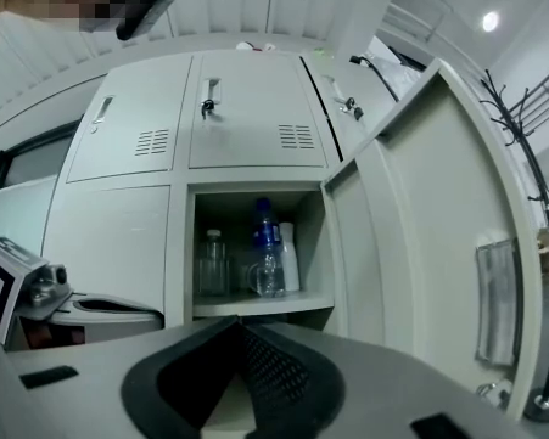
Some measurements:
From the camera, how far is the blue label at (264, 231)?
41.2 centimeters

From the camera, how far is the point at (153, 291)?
22.5 centimeters

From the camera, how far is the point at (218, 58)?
40.6 centimeters

